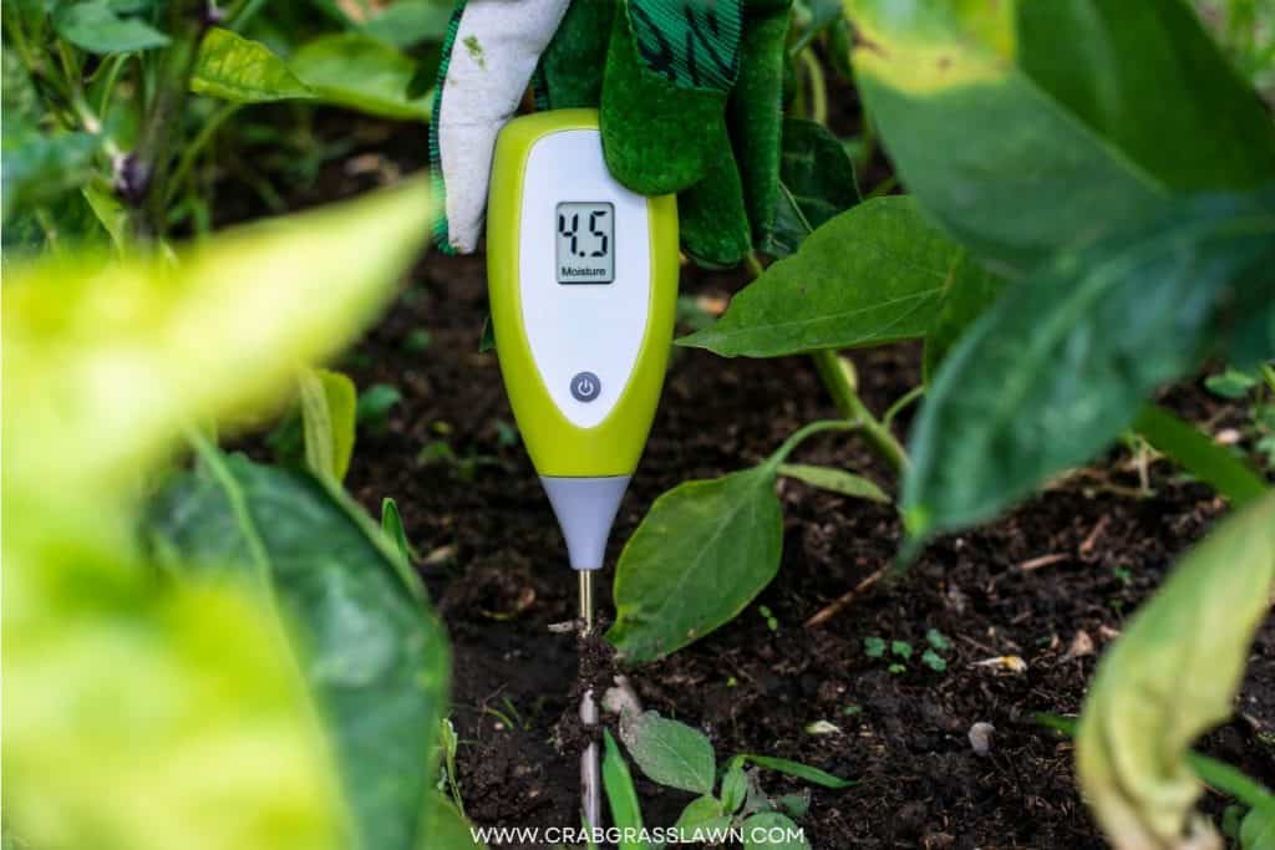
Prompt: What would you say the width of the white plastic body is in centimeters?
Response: Approximately 3.6 centimeters

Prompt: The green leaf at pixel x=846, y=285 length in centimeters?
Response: Approximately 8.0 centimeters

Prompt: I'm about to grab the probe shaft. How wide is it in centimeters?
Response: Approximately 0.4 centimeters

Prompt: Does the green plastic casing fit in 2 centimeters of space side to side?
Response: Nope

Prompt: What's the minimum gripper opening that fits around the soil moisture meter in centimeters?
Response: Approximately 4.9 centimeters

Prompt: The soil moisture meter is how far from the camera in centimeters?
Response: Approximately 59.2 centimeters

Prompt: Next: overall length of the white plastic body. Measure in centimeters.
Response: Approximately 8.4 centimeters

